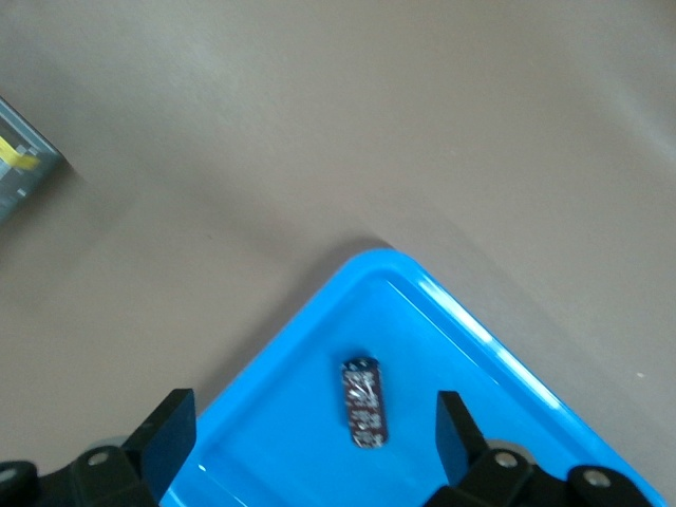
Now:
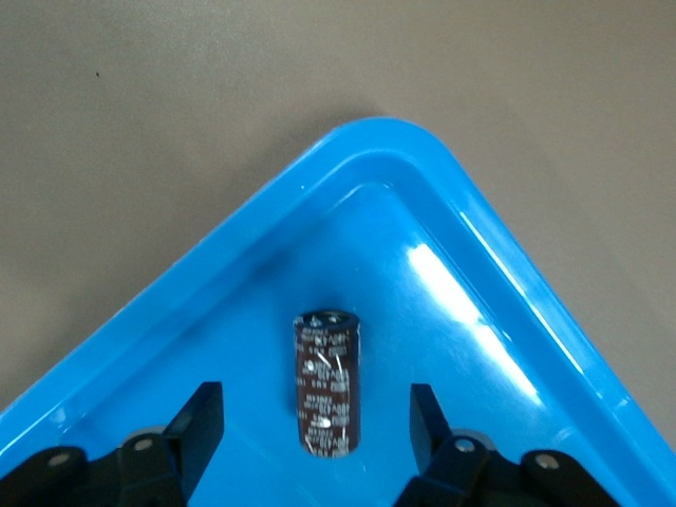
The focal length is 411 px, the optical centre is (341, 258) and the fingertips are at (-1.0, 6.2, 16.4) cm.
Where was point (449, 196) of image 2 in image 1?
[424, 290]
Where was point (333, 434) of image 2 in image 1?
[371, 433]
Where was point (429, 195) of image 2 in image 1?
[413, 289]
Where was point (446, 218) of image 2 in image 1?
[425, 302]
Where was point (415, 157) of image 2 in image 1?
[399, 269]
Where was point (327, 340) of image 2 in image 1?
[361, 377]
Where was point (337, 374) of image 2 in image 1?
[370, 396]
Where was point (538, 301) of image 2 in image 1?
[493, 350]
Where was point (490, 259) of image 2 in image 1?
[457, 325]
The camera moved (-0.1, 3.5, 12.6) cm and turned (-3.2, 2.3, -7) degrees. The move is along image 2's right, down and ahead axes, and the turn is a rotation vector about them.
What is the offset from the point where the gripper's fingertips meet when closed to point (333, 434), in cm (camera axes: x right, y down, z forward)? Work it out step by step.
In image 1: (371, 433)
Lens distortion: small
Corrected for the turn = (371, 433) rotated by (3.2, -2.3, 7) degrees = (334, 408)
Disparity in y = 408 - 434 = -26 px
Pixels from centre = 408 - 258 = 150 px
Depth = (focal length * move down - pixels from centre * move ahead) / disparity = (411 * 3.5 - 150 * 12.6) / (-26) = (1438.5 - 1890) / (-26) = -451.5 / (-26) = 17.4 cm
Right of the camera = (x - centre x) * depth / focal length = (333 - 341) * 17.4 / 411 = -0.3 cm
Down from the camera = (y - centre y) * depth / focal length = (434 - 258) * 17.4 / 411 = 7.5 cm
Offset = (right, down, depth) - fingertips = (-0.3, 7.5, 17.4) - (-1.0, 6.2, 16.4) = (0.7, 1.3, 1.0) cm
Would closing now pinch that exact spot? maybe
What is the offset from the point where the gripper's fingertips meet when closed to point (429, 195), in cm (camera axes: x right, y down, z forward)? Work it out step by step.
In image 1: (413, 289)
Lens distortion: small
Corrected for the turn = (413, 289) rotated by (3.2, -2.3, 7) degrees = (393, 273)
Disparity in y = 273 - 195 = 78 px
Pixels from centre = 273 - 258 = 15 px
Depth = (focal length * move down - pixels from centre * move ahead) / disparity = (411 * 3.5 - 15 * 12.6) / 78 = (1438.5 - 189) / 78 = 1249.5 / 78 = 16.0 cm
Right of the camera = (x - centre x) * depth / focal length = (429 - 341) * 16.0 / 411 = 3.4 cm
Down from the camera = (y - centre y) * depth / focal length = (195 - 258) * 16.0 / 411 = -2.5 cm
Offset = (right, down, depth) - fingertips = (3.4, -2.5, 16.0) - (-1.0, 6.2, 16.4) = (4.4, -8.7, -0.4) cm
Would closing now pinch that exact spot? no
